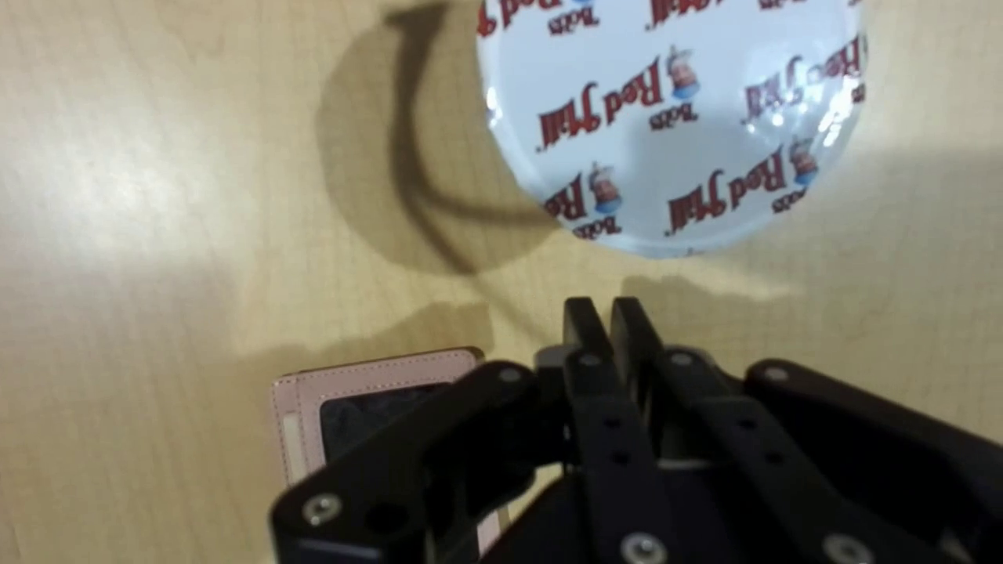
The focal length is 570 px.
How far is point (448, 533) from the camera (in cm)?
10.0
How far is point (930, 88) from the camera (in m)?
0.23
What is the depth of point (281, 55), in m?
0.21
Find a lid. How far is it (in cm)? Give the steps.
Location: (674, 104)
Opposite edges: (490, 128), (851, 128)
Apparent size = 851 - 490 = 361 px
Actual size ≈ 8.7 cm
Distance from the camera = focal length · actual size / apparent size = 570 · 8.7 / 361 = 13.7 cm
